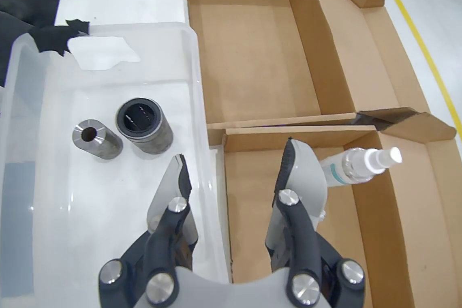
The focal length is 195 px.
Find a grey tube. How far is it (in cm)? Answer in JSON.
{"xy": [96, 139], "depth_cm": 21.9}
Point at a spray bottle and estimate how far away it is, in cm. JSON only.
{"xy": [353, 165], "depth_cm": 20.3}
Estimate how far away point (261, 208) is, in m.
0.276
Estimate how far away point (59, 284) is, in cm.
22.0
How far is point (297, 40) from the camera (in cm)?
35.9
